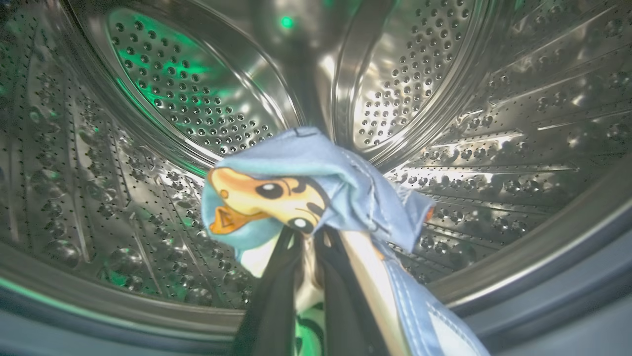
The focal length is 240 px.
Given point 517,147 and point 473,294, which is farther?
point 517,147

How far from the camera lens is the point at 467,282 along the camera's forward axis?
0.515ft

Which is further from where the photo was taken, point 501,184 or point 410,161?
point 410,161

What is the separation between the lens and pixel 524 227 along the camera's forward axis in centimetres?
20.9

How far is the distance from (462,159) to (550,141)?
0.088 meters

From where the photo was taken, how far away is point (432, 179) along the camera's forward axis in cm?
31.6

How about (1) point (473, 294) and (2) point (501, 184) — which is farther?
(2) point (501, 184)

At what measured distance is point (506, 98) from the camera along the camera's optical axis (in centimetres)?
26.9

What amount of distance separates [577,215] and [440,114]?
215 millimetres

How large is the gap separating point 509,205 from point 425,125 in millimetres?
146

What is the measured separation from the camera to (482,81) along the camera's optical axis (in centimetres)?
29.3

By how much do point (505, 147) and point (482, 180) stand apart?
0.043m

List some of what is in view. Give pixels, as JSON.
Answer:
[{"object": "blue garment", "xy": [306, 168]}, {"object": "drum", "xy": [197, 98]}]

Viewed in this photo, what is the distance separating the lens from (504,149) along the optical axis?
25.8cm

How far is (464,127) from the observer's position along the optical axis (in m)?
0.306

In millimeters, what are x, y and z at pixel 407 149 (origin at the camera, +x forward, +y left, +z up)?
(348, -132, 32)

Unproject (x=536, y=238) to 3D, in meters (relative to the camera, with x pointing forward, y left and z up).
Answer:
(0.147, -0.140, -0.042)

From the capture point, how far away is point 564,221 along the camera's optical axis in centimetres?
14.1
